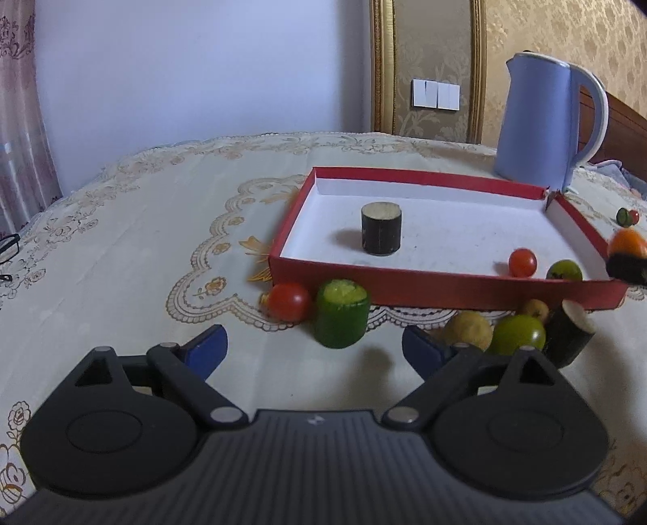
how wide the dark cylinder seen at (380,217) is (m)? 0.032
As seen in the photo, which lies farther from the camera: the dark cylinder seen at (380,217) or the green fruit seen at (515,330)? dark cylinder
